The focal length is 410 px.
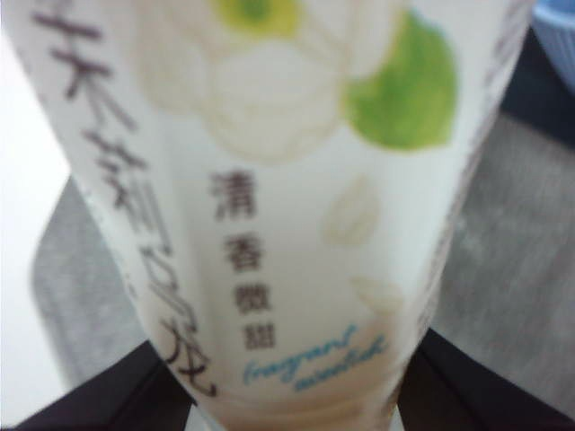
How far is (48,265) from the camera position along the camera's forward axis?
351mm

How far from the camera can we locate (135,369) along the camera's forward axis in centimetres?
8.5

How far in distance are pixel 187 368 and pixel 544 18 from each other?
168 millimetres

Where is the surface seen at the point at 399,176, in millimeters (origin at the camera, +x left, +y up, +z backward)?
(-13, 5, -52)

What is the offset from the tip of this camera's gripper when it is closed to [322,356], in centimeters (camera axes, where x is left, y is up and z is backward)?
(-0.3, 0.8, 6.1)

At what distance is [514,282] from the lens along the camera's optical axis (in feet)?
0.778

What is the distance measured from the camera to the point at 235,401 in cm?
6.7

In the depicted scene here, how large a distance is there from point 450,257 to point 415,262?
21.5 centimetres

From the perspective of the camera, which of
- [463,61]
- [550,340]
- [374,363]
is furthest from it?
[550,340]

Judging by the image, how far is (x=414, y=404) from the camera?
9.4cm

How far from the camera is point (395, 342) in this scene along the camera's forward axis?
0.070 meters

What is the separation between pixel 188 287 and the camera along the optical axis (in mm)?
56

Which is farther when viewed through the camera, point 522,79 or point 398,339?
point 522,79

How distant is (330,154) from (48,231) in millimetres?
375

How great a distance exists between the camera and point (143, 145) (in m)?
0.046

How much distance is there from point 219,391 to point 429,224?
0.141 ft

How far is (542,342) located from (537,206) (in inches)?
2.98

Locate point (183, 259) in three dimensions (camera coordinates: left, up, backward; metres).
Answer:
(0.014, -0.006, -0.053)

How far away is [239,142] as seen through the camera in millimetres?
45

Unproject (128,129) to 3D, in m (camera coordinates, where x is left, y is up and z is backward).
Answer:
(0.018, 0.010, -0.045)

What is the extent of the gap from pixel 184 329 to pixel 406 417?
0.220 ft

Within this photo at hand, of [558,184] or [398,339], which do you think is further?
[558,184]

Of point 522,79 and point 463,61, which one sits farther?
point 522,79

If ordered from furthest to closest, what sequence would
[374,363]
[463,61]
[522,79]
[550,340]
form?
[522,79] → [550,340] → [374,363] → [463,61]

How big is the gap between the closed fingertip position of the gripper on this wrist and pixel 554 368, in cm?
17.9

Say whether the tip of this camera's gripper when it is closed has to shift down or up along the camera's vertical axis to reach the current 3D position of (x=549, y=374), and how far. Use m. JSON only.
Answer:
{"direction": "down", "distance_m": 0.057}

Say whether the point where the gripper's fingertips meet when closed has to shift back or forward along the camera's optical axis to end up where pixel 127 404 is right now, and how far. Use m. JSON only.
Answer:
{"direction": "back", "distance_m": 0.048}
